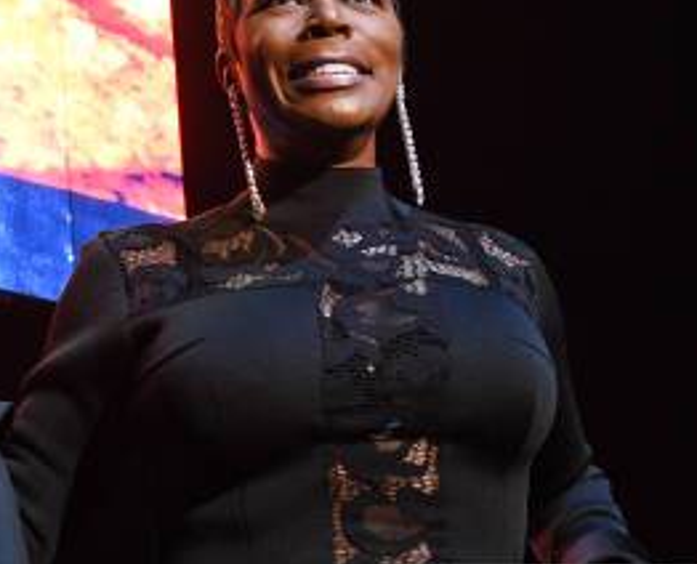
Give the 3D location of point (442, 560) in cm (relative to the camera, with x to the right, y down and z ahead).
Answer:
(7, 20, 161)

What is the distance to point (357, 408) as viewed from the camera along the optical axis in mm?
1626

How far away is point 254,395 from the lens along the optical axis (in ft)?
5.35

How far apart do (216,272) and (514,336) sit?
0.76 ft

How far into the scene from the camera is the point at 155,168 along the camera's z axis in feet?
13.5

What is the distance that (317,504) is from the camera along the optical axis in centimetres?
160

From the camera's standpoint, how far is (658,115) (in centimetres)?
462

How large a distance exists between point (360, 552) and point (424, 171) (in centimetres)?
330

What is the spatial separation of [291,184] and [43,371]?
26cm

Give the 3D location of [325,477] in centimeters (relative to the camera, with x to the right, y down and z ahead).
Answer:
(-2, 14, 161)

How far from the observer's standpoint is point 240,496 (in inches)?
63.5

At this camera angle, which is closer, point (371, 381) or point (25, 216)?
point (371, 381)

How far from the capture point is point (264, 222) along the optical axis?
5.91 feet

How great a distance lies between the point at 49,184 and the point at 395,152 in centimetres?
118

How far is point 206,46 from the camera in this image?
4718 millimetres

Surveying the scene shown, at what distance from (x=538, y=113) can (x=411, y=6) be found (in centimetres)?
35

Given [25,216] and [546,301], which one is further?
[25,216]

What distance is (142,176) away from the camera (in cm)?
407

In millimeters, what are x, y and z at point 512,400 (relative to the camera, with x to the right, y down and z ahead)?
(121, 88, 1676)

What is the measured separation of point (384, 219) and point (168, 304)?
0.20m
